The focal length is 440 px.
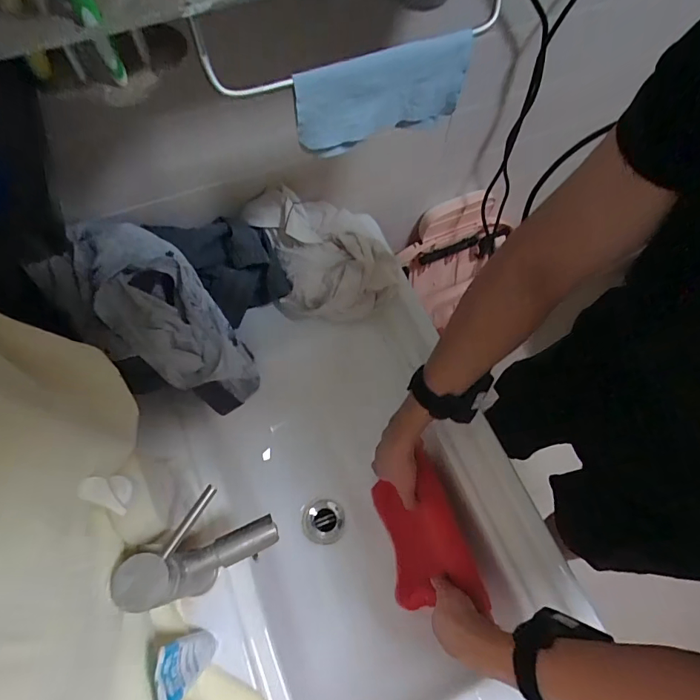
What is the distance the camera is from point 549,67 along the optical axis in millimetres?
547

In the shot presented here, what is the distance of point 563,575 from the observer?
52.6 cm

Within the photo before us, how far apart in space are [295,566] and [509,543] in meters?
0.301

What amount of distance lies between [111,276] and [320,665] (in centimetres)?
53.3

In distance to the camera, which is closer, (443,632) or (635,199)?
(635,199)

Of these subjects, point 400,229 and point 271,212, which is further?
point 400,229

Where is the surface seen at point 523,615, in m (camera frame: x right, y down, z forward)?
(0.204, 0.310, 0.510)

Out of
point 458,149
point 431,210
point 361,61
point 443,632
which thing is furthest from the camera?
point 431,210

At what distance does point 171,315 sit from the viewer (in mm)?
519

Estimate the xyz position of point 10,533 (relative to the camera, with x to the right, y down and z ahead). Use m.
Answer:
(-0.203, 0.110, 0.261)

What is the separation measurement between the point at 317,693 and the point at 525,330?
48.3 centimetres

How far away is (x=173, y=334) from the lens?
0.515 meters

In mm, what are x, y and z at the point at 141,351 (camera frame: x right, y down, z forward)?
(-239, 2, 499)

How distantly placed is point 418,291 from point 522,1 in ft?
1.848

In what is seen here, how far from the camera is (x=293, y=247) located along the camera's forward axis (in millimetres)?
617

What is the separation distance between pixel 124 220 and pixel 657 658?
661 millimetres

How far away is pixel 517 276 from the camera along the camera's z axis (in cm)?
36.8

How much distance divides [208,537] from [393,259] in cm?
43.9

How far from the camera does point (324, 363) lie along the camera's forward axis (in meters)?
0.645

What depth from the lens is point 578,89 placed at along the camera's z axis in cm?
60.3

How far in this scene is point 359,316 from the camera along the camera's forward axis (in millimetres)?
660

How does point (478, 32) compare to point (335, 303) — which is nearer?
point (478, 32)

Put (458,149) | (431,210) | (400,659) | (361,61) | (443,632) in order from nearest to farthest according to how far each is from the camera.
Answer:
(361,61) → (443,632) → (400,659) → (458,149) → (431,210)
